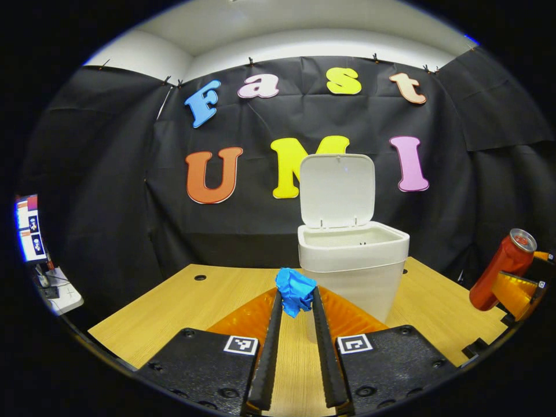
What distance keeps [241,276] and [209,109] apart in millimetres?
912

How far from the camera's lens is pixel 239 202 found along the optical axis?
0.77 metres

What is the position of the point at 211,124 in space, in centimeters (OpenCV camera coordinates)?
(-33.6, -46.6, 78.4)

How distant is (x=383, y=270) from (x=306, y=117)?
0.76m

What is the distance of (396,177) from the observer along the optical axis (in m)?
0.68

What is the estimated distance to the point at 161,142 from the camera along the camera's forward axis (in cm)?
78.8

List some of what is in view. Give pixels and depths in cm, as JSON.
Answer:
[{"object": "blue crumpled paper", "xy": [295, 287], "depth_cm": 13.0}, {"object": "open bin", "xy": [351, 263], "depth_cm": 24.1}, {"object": "tabletop", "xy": [191, 302], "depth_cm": 45.9}]

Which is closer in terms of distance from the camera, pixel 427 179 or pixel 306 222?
pixel 306 222

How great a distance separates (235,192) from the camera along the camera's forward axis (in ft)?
2.52

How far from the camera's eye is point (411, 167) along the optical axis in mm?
646

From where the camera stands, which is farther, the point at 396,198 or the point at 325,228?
the point at 396,198

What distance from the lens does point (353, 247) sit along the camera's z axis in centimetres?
24.0

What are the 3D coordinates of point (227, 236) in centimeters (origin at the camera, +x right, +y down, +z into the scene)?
(-22.0, 13.2, 76.8)

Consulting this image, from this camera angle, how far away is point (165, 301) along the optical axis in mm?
437

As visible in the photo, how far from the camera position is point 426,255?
0.66m

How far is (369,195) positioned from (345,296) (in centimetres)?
27.6

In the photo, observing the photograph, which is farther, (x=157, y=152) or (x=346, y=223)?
(x=157, y=152)

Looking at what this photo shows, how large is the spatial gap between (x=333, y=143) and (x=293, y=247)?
1.707 ft
